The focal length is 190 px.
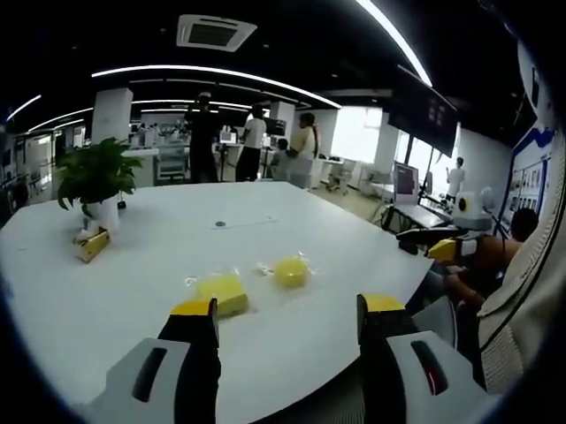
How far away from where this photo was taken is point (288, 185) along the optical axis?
55.59 inches

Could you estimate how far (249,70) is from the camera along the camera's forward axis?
132.87 inches

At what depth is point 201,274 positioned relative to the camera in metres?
0.415

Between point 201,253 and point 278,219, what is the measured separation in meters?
0.379

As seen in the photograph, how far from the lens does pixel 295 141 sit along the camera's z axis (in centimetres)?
224.5

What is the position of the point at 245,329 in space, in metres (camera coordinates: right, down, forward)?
(-0.078, 0.223, 0.299)

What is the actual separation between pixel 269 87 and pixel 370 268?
19.752ft

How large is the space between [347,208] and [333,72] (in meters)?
3.075

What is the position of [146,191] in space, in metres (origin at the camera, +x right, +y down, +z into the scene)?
(-0.813, -0.122, 0.859)

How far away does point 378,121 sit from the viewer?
442.0 centimetres

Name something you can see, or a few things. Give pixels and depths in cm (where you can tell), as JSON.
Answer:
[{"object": "potted plant", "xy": [95, 181]}, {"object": "white table", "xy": [133, 266], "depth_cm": 35.9}, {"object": "square block", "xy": [222, 290], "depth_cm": 33.4}, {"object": "round block", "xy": [291, 271], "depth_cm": 43.6}]

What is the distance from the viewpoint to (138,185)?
2370 mm

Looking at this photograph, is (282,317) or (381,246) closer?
(282,317)

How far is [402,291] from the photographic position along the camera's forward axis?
437mm

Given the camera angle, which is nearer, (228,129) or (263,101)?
(228,129)

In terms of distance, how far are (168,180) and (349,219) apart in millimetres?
3113

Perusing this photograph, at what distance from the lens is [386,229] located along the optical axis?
107.6cm

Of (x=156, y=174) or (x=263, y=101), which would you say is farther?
(x=263, y=101)
